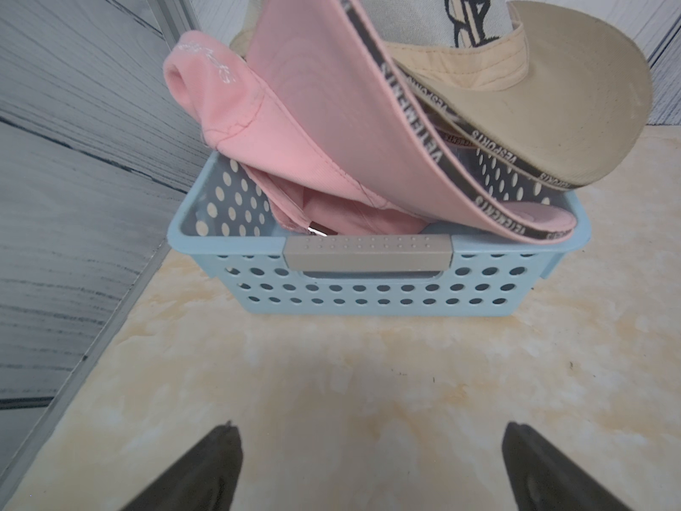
Measured at the fingertips, my distance to the monogrammed baseball cap at (563,110) is 19.2 cm.
Compared with the fingertips, the blue basket at (387,291) sits off to the side by 1.5 cm right.
The remaining forward travel before the fingers are even with the blue basket at (387,291) is 8.7 cm.
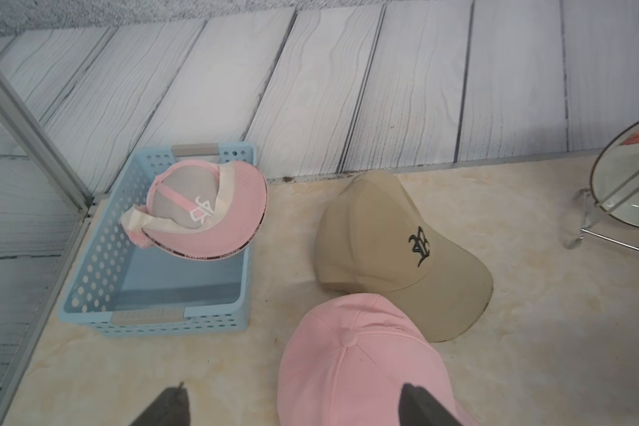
Measured at the fingertips, my distance to the khaki cap is 30.0 cm.
Compared with the fingertips, the blue basket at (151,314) sits off to the side by 15.0 cm left.
The remaining forward travel before the fingers are even with the blue basket is 19.0 cm.
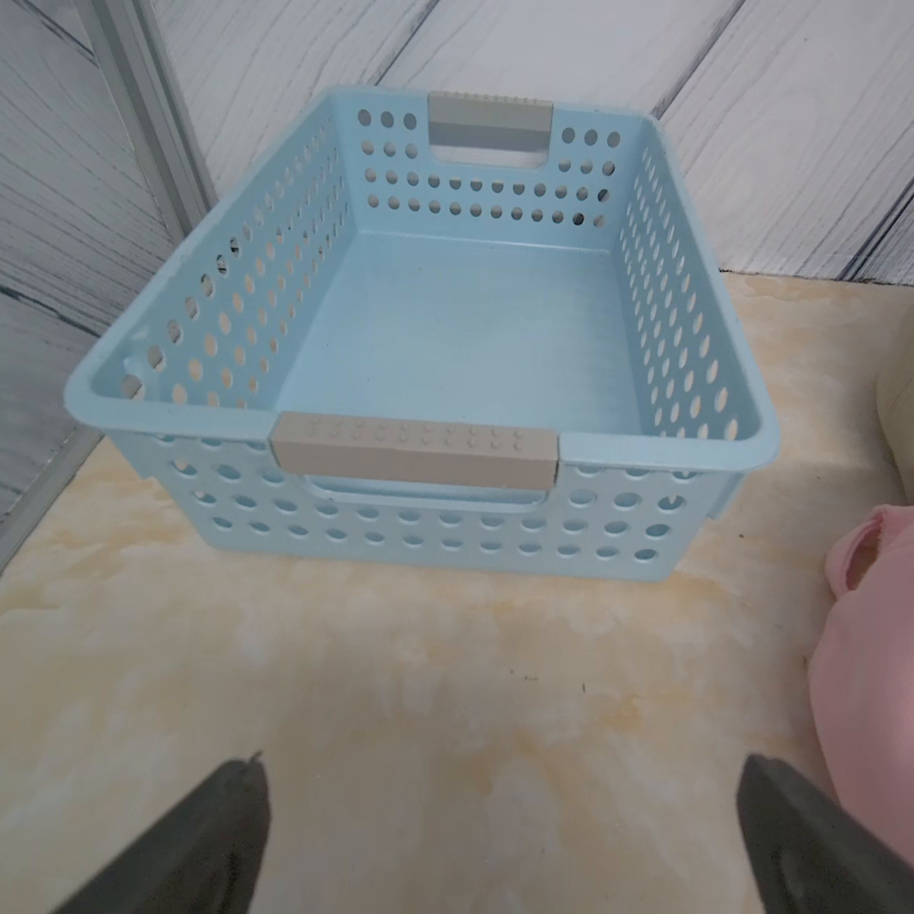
Measured at the fingertips, my distance to the blue basket at (412,459) is 7.7 cm.
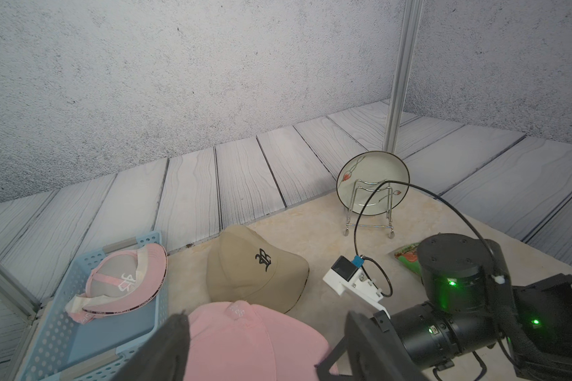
Measured at the fingertips, my distance to the crown at (243,338) is 26.9 cm.
